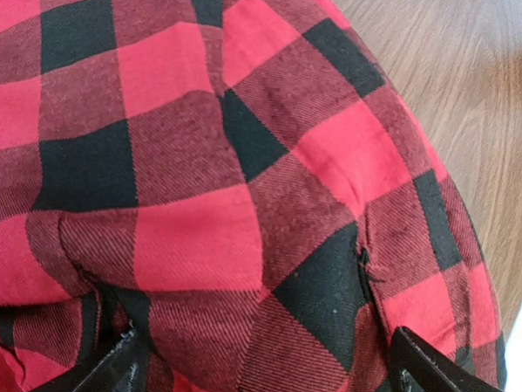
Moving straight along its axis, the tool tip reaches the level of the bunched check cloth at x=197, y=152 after 0.028m.
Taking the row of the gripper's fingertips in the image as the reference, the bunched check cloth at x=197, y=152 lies above it.
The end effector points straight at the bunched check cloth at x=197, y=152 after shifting 0.024m left and 0.060m up.
